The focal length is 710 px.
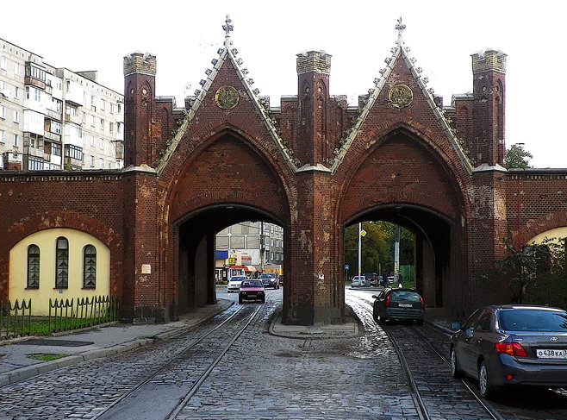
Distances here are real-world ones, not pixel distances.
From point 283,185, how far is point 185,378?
51.7ft

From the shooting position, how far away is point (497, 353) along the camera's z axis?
32.9 feet

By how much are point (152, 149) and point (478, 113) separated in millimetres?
12897

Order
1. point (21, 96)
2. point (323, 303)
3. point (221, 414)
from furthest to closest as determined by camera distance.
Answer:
point (21, 96) > point (323, 303) > point (221, 414)

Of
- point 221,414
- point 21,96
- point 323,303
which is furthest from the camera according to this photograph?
point 21,96

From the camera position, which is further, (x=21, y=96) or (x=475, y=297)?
(x=21, y=96)

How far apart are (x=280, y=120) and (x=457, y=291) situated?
32.5ft

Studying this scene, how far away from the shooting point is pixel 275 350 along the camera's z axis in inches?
703

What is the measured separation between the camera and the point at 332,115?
92.3ft

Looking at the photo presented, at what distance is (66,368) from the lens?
14.2 metres

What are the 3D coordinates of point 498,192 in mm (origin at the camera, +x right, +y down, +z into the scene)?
(8188, -655, 26936)

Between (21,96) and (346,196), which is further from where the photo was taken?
(21,96)

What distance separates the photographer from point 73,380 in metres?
12.4

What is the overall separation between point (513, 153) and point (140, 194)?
40.1 m

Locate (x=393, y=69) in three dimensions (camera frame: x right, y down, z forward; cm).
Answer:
(436, -557, 2820)

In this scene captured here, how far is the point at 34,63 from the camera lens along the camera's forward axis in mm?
61384

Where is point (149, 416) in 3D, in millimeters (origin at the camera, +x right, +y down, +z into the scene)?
(-1709, 2629, 9063)

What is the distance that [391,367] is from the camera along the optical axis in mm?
14255

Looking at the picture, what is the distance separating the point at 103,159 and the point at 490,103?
5317 centimetres

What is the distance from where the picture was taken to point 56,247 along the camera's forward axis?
29.0 metres

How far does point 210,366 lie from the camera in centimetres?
1424

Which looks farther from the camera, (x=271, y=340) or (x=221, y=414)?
(x=271, y=340)

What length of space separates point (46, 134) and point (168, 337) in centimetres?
4598
